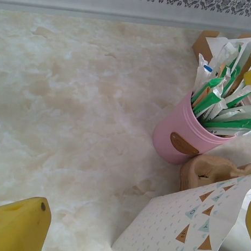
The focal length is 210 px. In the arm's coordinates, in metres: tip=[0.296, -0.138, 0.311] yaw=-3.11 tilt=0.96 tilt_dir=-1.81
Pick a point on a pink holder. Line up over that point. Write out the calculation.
Pink holder: at (177, 141)
Where the gripper would land: (83, 227)
Offset right in the image ≈ 0.132 m
Offset up in the image ≈ 0.136 m
Image right, in the arm's axes = (cos(yaw), sin(yaw)) = (cos(-3.11), sin(-3.11)) = (-1.000, -0.032)
Image up, in the arm's axes = (-sin(yaw), cos(yaw)) = (0.032, -1.000)
Move = offset right · image right + offset up · image up = 0.132 · (-1.000, -0.032) + 0.136 · (0.032, -1.000) = (-0.128, -0.140) m
Goal = tip + move = (0.296, -0.138) + (-0.128, -0.140) = (0.168, -0.278) m
Length of the move = √((-0.128)² + (-0.140)²) = 0.190 m
Lined up before moving (within 0.02 m)? 0.190 ≥ 0.02, so no
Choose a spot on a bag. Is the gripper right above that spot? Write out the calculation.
Bag: at (194, 228)
Where the gripper would land: (83, 227)
Offset right in the image ≈ 0.064 m
Offset up in the image ≈ -0.006 m
Image right, in the arm's axes = (cos(yaw), sin(yaw)) = (cos(-3.11), sin(-3.11)) = (-1.000, -0.032)
Image up, in the arm's axes = (-sin(yaw), cos(yaw)) = (0.032, -1.000)
Move = offset right · image right + offset up · image up = 0.064 · (-1.000, -0.032) + (-0.006) · (0.032, -1.000) = (-0.064, 0.004) m
Goal = tip + move = (0.296, -0.138) + (-0.064, 0.004) = (0.232, -0.134) m
Length of the move = √((-0.064)² + 0.004²) = 0.064 m
Lined up (within 0.02 m)? 0.064 ≥ 0.02, so no
